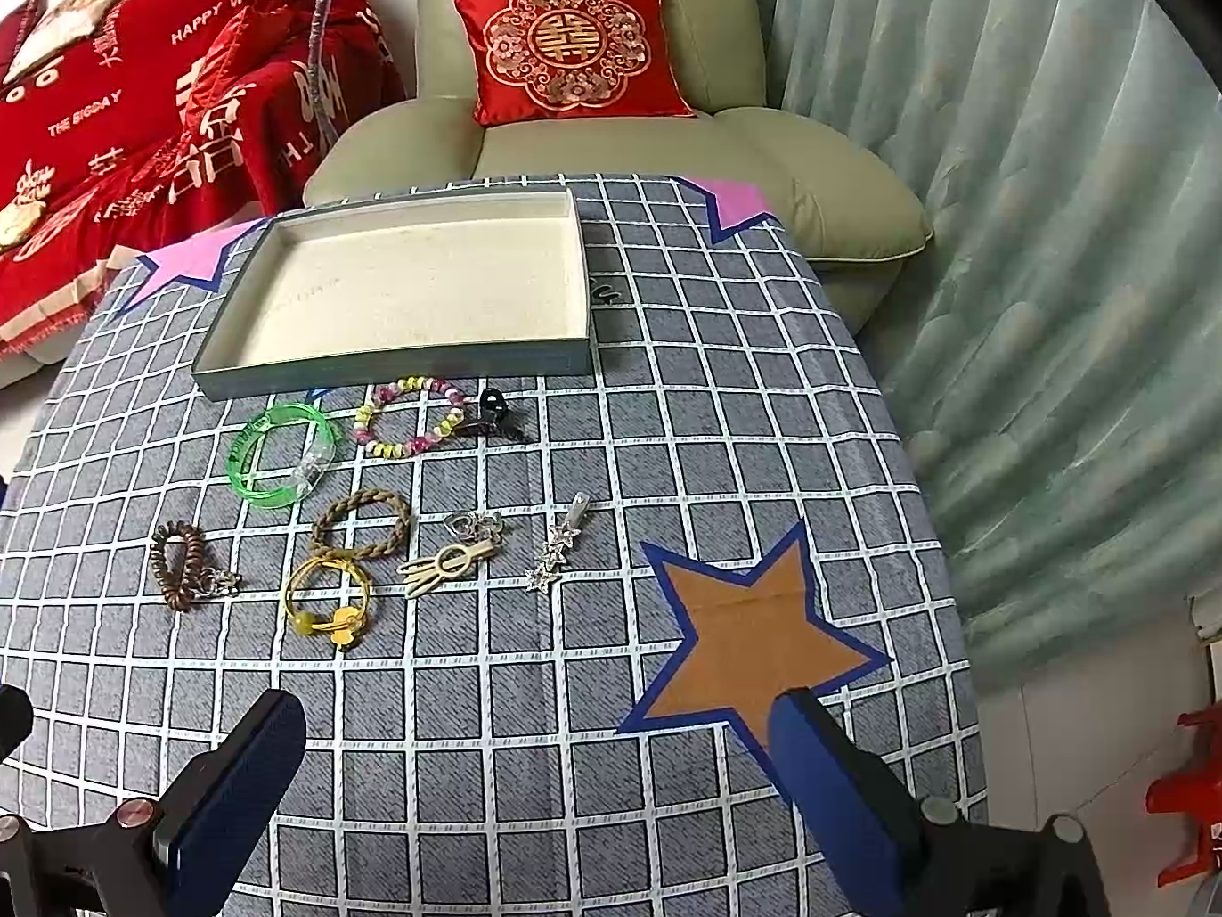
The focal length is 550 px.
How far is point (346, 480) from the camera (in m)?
0.357
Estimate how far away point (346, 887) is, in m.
0.250
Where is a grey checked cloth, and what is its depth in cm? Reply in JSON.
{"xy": [496, 889], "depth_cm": 25.1}
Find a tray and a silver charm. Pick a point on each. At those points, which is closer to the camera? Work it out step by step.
Tray: pixel (467, 282), depth ≈ 43.1 cm
Silver charm: pixel (550, 563), depth ≈ 32.4 cm
Compare the depths: 32.4 < 43.1
Answer: silver charm
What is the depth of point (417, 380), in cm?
38.6
